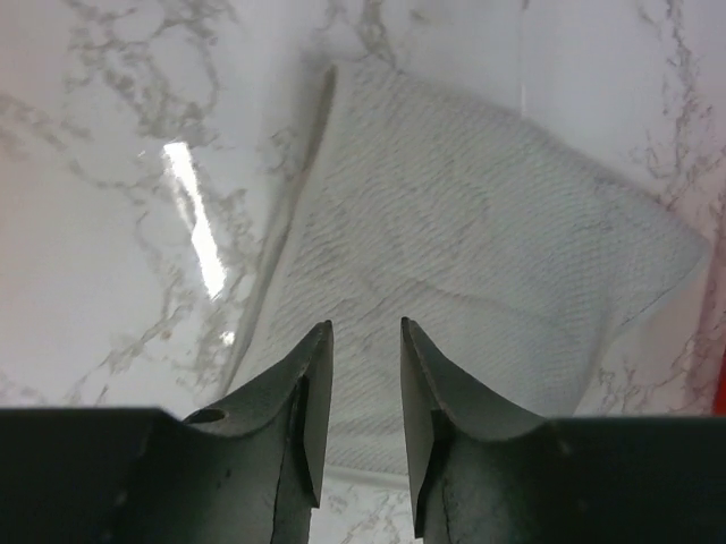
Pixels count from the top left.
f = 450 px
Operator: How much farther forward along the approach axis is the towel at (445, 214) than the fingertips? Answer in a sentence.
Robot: Counting only the direction the gripper points, the towel at (445, 214) is ahead of the jaw tips by 9.6 centimeters.
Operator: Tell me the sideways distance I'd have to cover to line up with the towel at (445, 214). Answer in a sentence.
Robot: The side offset from the fingertips to the towel at (445, 214) works out to 4.3 centimeters right.
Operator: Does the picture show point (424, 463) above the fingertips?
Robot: No.
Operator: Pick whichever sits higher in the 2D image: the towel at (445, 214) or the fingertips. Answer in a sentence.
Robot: In the 2D image, the towel at (445, 214) appears higher than the fingertips.
